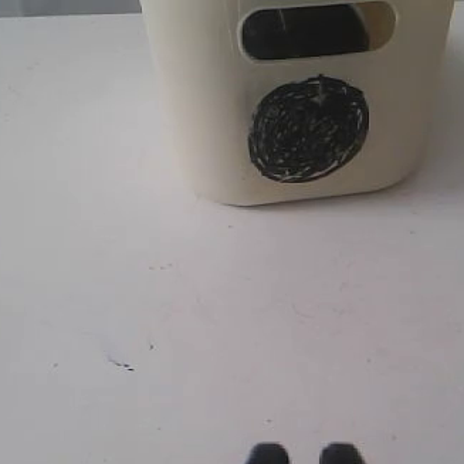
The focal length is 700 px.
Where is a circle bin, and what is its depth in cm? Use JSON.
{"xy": [298, 98], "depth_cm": 36.0}
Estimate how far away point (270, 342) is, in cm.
33.0
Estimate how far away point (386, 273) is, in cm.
37.0
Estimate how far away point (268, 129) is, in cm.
37.0
